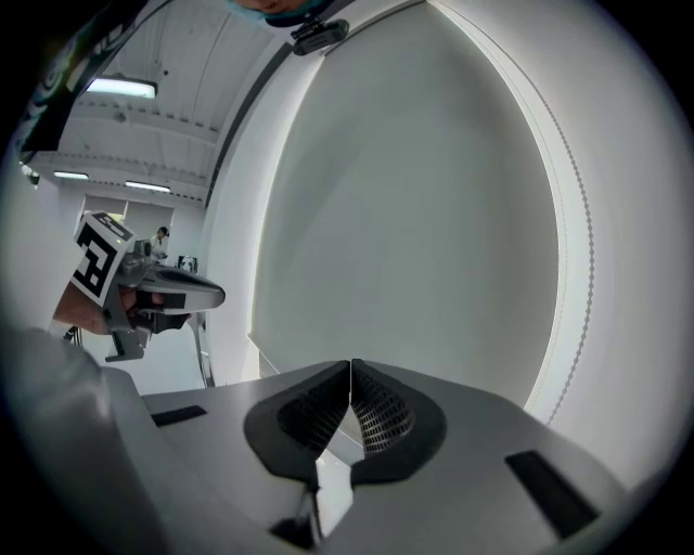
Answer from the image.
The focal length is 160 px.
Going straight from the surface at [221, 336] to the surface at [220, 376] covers 198mm.
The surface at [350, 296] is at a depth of 286mm.
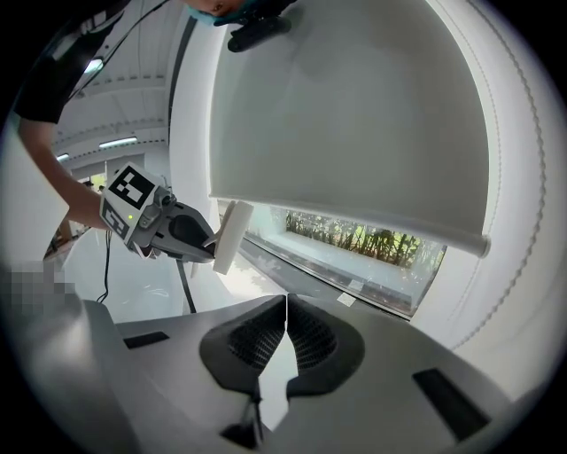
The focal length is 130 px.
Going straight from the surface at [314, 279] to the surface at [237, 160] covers 428mm.
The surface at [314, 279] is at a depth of 419mm.
